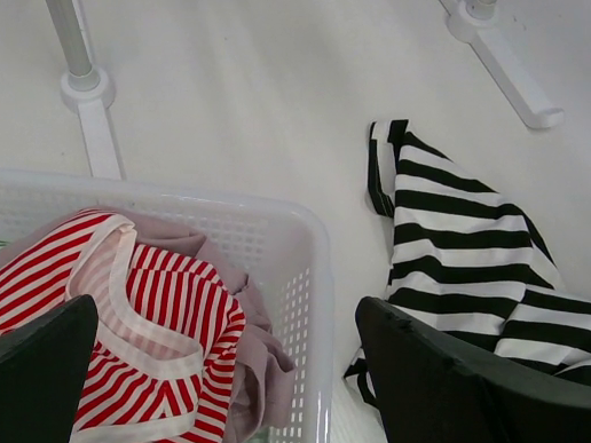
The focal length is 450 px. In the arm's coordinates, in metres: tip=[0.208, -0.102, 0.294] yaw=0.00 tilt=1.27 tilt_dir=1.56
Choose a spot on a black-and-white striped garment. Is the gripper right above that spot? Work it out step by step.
Black-and-white striped garment: pixel (472, 269)
Spot straight below the gripper: (224, 379)
Error right in the picture ≈ 0.245 m
Error up in the picture ≈ 0.118 m
Picture right, in the arm's axes = (cos(yaw), sin(yaw)) = (cos(0.00), sin(0.00)) = (1.000, 0.000)
Picture up, in the arm's axes = (-sin(yaw), cos(yaw)) = (0.000, 1.000)
Move = error right · picture right + error up · picture up = 0.245 · (1.000, 0.000) + 0.118 · (0.000, 1.000) = (0.245, 0.118) m
Target = tip + move = (0.208, -0.102) + (0.245, 0.118) = (0.453, 0.016) m
Distance to move = √(0.245² + 0.118²) = 0.272 m
Lined up (within 0.02 m)? 0.272 ≥ 0.02, so no
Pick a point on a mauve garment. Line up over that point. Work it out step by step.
Mauve garment: pixel (264, 384)
Spot straight below the gripper: (224, 379)
Error right in the picture ≈ 0.028 m
Error up in the picture ≈ -0.002 m
Picture right, in the arm's axes = (cos(yaw), sin(yaw)) = (cos(0.00), sin(0.00)) = (1.000, 0.000)
Picture up, in the arm's axes = (-sin(yaw), cos(yaw)) = (0.000, 1.000)
Move = error right · picture right + error up · picture up = 0.028 · (1.000, 0.000) + (-0.002) · (0.000, 1.000) = (0.028, -0.002) m
Target = tip + move = (0.208, -0.102) + (0.028, -0.002) = (0.236, -0.104) m
Distance to move = √(0.028² + (-0.002)²) = 0.028 m
Lined up already (within 0.02 m)? 0.028 ≥ 0.02, so no
